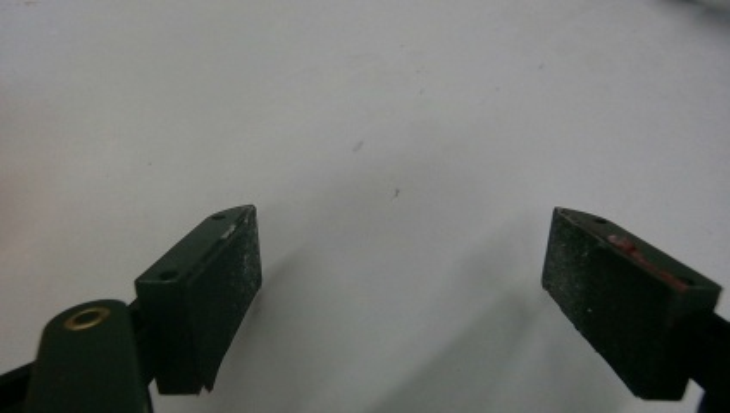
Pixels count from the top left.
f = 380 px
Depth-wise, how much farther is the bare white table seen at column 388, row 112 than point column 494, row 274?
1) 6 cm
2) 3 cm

2)

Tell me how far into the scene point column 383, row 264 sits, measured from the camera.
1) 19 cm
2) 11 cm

2)

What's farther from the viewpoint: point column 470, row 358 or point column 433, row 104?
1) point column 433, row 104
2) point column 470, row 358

1)

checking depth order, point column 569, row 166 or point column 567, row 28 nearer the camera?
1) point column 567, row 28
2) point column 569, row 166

2)

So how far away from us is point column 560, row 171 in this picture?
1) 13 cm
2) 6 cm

1)

